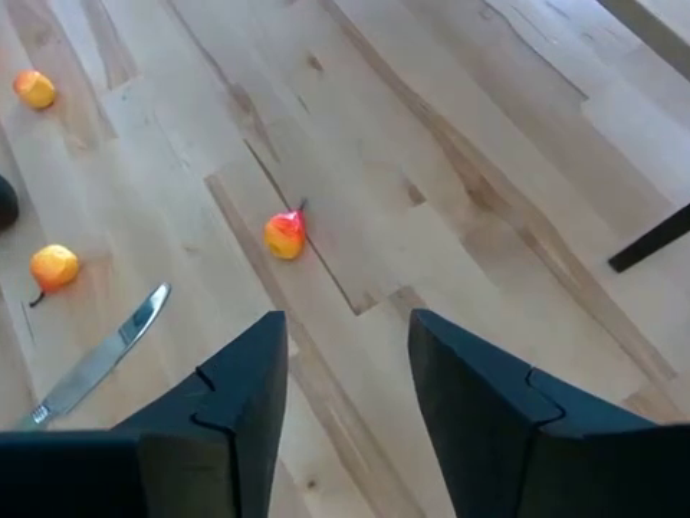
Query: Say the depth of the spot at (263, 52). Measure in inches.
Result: 15.6 in.
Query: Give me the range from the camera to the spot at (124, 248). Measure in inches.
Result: 13.6 in.
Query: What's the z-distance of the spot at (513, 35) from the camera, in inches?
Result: 15.0 in.
